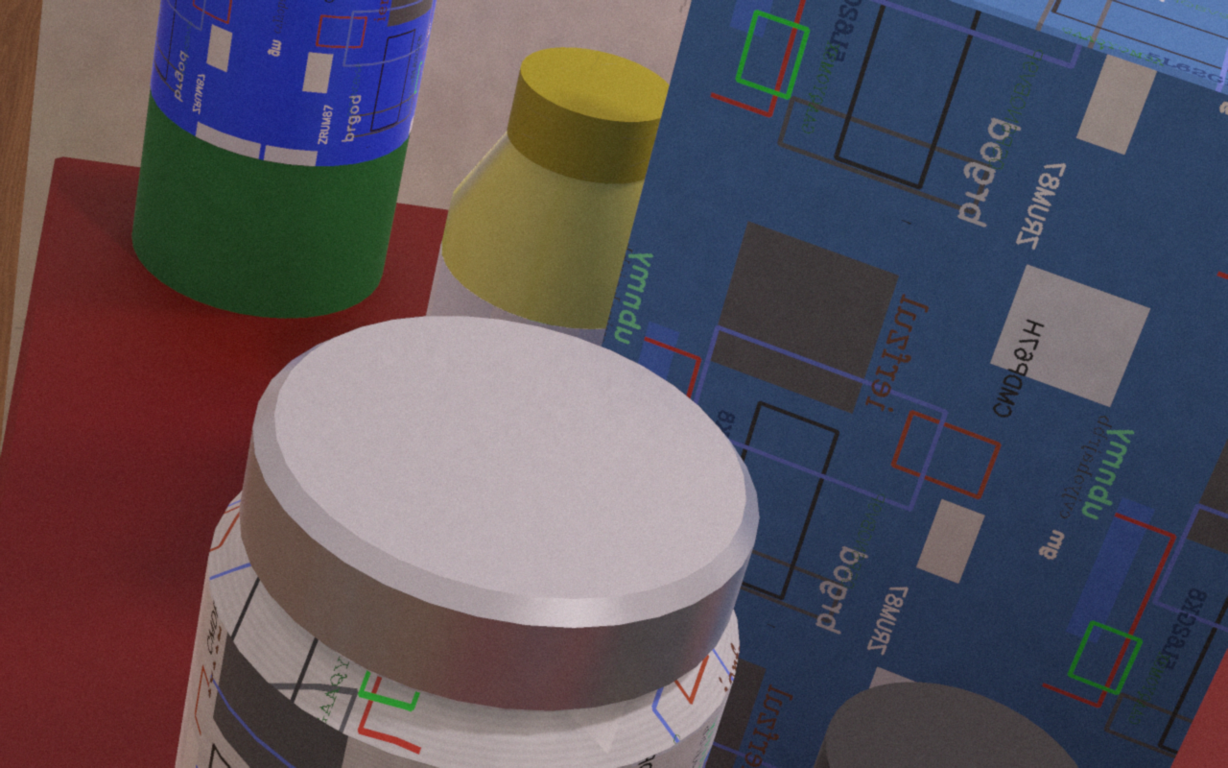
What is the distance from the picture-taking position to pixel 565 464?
0.786ft

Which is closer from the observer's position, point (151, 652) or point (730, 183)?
point (730, 183)

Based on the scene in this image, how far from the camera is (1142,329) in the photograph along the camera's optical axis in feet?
1.000

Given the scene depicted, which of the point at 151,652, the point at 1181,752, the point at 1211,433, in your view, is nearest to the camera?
the point at 1211,433

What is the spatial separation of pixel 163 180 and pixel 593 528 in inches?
11.55

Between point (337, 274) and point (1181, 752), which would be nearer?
point (1181, 752)

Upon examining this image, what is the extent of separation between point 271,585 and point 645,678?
0.040m

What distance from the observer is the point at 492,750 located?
0.226 metres

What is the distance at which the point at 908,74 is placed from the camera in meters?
0.299

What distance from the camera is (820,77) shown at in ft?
0.995

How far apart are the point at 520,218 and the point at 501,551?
19.5 centimetres

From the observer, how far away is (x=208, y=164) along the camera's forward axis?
19.29 inches

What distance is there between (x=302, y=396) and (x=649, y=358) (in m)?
0.101

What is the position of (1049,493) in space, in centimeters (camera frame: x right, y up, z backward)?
(6.3, -1.6, -32.1)

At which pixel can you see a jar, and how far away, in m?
(471, 562), 0.221 m

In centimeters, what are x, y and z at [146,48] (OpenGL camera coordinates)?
(-13.0, 9.3, -61.5)

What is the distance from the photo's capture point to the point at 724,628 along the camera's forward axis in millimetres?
242

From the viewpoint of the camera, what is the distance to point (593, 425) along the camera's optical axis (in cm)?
24.7
